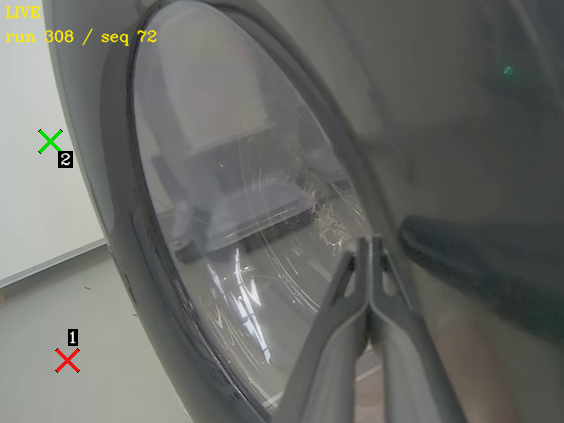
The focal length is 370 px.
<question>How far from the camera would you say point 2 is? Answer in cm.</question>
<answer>Its depth is about 90 centimetres.</answer>
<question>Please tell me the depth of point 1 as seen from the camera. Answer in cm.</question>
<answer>It's 78 centimetres away.</answer>
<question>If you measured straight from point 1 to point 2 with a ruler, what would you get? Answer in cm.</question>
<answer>It's about 46 centimetres.</answer>
